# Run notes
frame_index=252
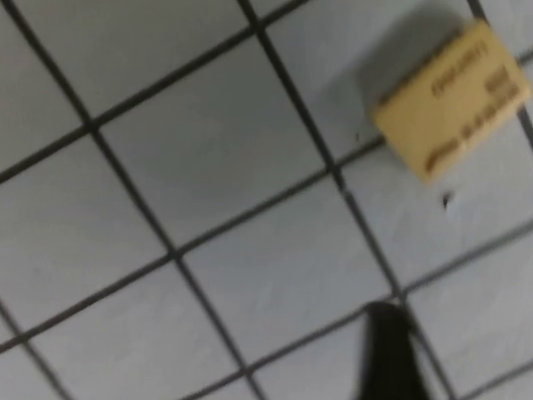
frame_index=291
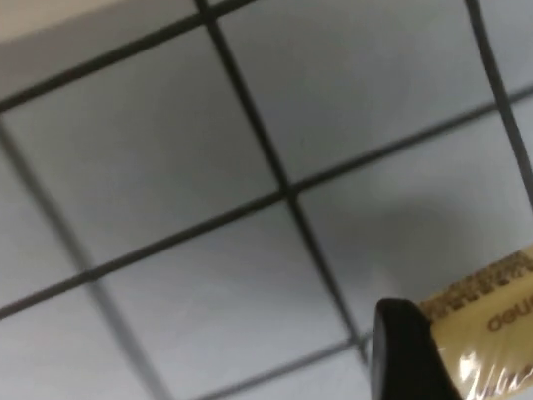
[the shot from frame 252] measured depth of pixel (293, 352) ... 0.18m
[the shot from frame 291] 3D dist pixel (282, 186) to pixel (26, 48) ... 0.06m
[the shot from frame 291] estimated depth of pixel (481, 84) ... 0.13m
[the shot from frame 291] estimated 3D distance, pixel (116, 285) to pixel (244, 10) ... 0.07m
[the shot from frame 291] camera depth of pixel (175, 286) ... 0.14m
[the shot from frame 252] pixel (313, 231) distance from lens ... 0.17m
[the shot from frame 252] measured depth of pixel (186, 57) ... 0.16m
